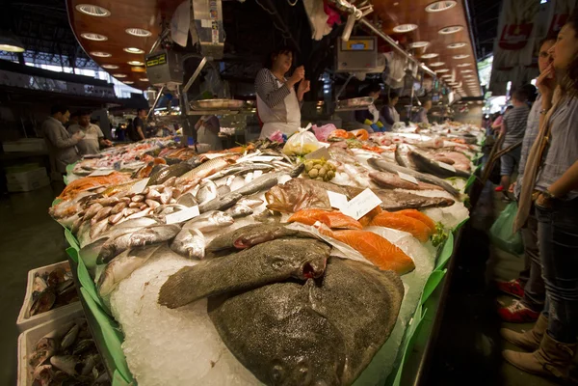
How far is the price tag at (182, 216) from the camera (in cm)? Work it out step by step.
Edge pixels: (165, 222), (199, 209)
True size ≈ 23.2 cm
Size in pixels = √((199 - 165)² + (222 - 209)²) = 36 px
Focal length ≈ 290 px
Distance from the camera = focal length · true size / size in pixels = 290 · 23.2 / 36 = 186.9 cm
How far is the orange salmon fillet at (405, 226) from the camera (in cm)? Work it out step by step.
Edge pixels: (375, 215), (431, 234)
True size ≈ 34.7 cm
Size in pixels = √((431 - 375)² + (234 - 215)²) = 59 px
Distance from the camera = focal length · true size / size in pixels = 290 · 34.7 / 59 = 170.6 cm
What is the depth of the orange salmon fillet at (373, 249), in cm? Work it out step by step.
Edge pixels: (340, 230), (407, 273)
True size ≈ 38.1 cm
Size in pixels = √((407 - 340)² + (273 - 230)²) = 80 px
Distance from the camera = focal length · true size / size in pixels = 290 · 38.1 / 80 = 138.1 cm
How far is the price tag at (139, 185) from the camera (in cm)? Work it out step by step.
Edge pixels: (129, 190), (148, 180)
True size ≈ 20.2 cm
Size in pixels = √((148 - 129)² + (190 - 180)²) = 21 px
Distance from the camera = focal length · true size / size in pixels = 290 · 20.2 / 21 = 279.0 cm
